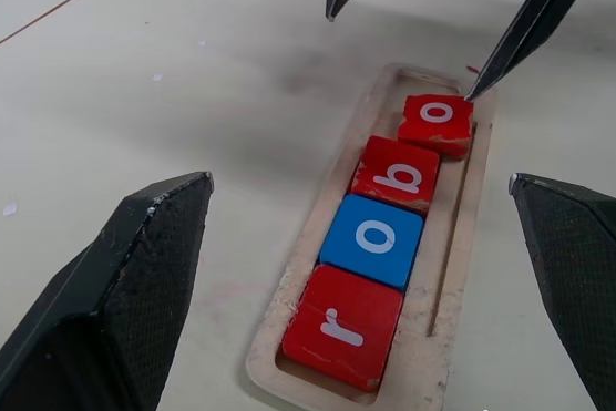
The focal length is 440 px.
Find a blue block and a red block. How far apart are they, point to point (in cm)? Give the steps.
Blue block: at (372, 237), depth ≈ 15.5 cm
Red block: at (342, 324), depth ≈ 13.4 cm
Difference across the image ≈ 2.6 cm
Depth difference = 15.5 − 13.4 = 2.1 cm
Total distance = √(difference across the image² + depth difference²) = √(2.6² + 2.1²) = 3.3 cm
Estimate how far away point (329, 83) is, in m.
0.222
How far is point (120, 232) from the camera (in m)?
0.069
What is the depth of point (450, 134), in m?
0.183
